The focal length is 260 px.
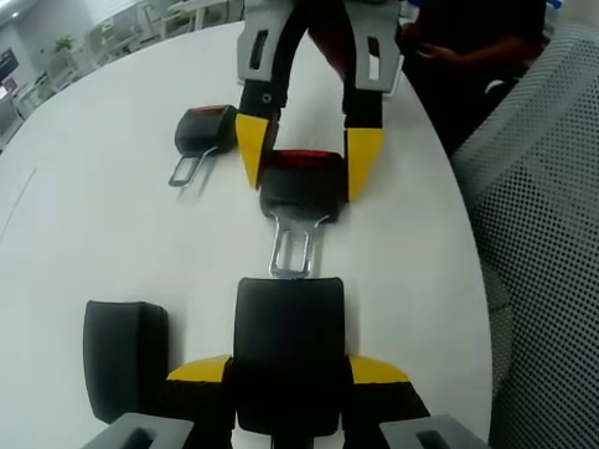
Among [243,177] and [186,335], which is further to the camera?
[243,177]

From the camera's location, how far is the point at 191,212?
17.2cm

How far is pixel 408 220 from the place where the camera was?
16.1 centimetres

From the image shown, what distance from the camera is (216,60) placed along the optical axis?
0.31m

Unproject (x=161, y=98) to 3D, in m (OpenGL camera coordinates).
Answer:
(-0.167, 0.156, -0.267)

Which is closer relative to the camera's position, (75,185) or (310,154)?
(310,154)

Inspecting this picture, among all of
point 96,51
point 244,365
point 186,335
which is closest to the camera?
point 244,365

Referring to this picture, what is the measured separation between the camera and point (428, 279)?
13.9cm

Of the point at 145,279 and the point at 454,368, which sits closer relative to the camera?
the point at 454,368

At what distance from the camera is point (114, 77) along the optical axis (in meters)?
0.36

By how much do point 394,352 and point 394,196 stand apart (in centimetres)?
10.0

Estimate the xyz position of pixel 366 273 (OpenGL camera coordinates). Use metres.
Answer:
(0.038, -0.027, -0.144)

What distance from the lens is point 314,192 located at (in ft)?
0.50

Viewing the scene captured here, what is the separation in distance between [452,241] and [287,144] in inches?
5.51

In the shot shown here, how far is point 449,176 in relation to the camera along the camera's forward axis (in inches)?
7.02

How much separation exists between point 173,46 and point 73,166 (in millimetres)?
348

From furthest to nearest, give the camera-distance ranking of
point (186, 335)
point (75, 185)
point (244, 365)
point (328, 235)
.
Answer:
point (75, 185)
point (328, 235)
point (186, 335)
point (244, 365)

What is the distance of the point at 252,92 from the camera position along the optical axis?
0.14 metres

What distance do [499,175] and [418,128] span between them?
0.08 meters

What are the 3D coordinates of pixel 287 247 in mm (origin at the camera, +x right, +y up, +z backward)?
(-7, -14, -155)

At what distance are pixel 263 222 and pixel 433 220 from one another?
0.366 feet

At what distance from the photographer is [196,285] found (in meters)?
0.14

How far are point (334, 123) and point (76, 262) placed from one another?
0.25m
